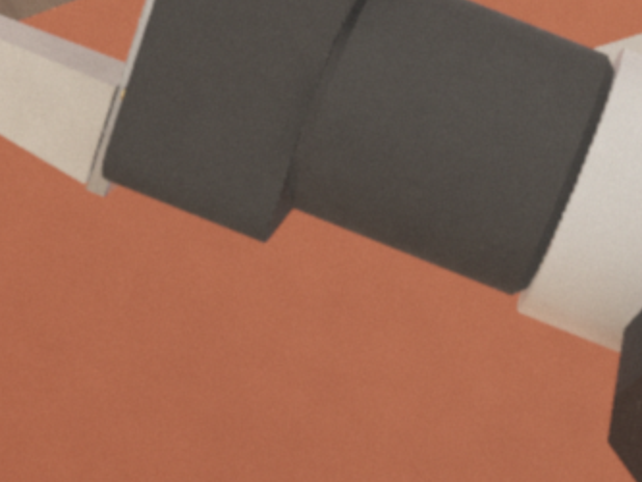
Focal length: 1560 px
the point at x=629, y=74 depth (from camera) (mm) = 384
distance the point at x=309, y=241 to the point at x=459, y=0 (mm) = 327
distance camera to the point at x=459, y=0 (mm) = 399
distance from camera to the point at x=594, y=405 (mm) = 689
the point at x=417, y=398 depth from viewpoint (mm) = 679
